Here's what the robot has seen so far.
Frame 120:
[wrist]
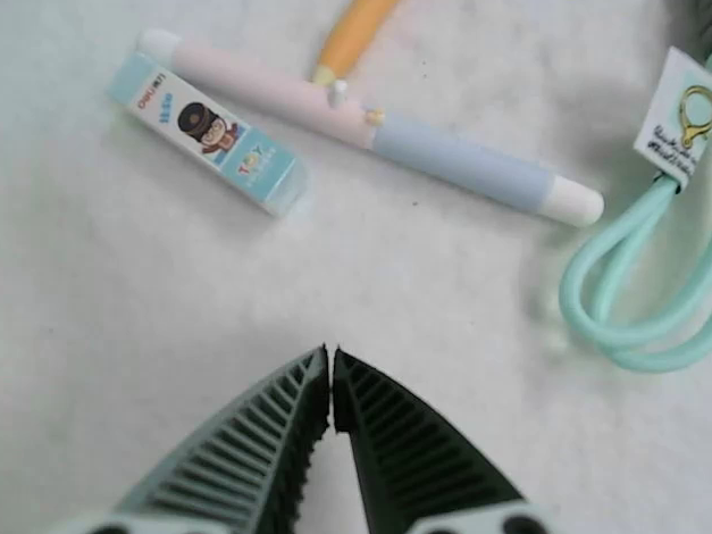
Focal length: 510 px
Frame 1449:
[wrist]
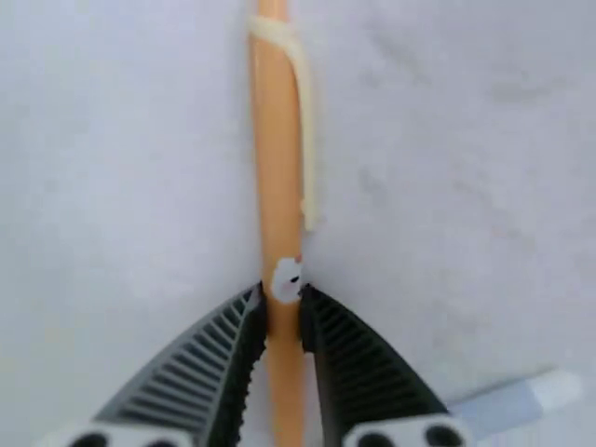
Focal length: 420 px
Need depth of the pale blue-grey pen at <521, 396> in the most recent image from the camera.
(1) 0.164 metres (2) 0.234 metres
(1) 0.164 metres
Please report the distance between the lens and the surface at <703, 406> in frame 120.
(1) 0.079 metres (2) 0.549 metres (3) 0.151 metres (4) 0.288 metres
(3) 0.151 metres
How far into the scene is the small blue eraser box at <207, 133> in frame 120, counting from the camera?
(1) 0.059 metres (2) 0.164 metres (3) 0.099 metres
(2) 0.164 metres
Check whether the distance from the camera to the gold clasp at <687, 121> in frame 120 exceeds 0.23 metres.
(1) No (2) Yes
(1) No
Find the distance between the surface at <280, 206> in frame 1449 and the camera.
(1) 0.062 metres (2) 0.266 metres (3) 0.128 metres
(3) 0.128 metres
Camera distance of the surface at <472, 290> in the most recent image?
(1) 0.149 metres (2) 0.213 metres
(1) 0.149 metres
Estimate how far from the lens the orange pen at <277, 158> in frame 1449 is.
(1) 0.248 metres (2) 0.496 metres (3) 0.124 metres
(3) 0.124 metres
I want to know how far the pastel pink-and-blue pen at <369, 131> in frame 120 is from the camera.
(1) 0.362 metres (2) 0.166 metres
(2) 0.166 metres
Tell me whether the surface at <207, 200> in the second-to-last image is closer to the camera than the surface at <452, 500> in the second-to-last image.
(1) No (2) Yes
(1) No
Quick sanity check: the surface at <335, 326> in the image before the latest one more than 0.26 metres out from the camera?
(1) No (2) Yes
(1) No
